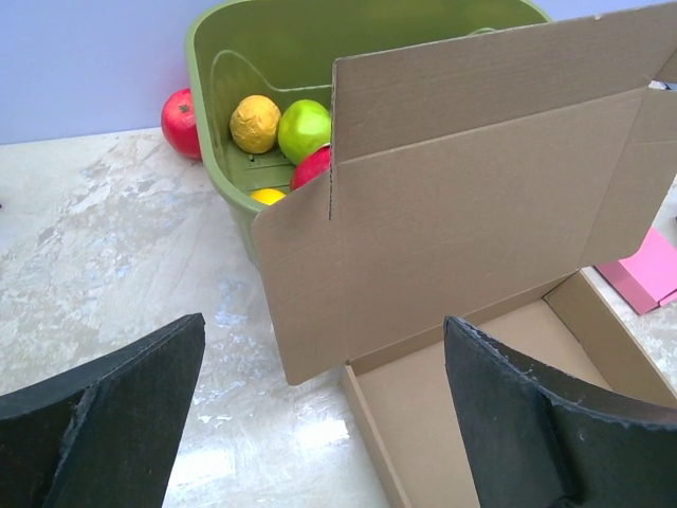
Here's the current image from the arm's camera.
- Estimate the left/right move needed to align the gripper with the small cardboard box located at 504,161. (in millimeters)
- 117 mm right
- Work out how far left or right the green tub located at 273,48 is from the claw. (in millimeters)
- 68 mm left
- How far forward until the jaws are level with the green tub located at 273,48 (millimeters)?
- 390 mm
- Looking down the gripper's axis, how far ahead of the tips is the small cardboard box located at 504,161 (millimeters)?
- 153 mm
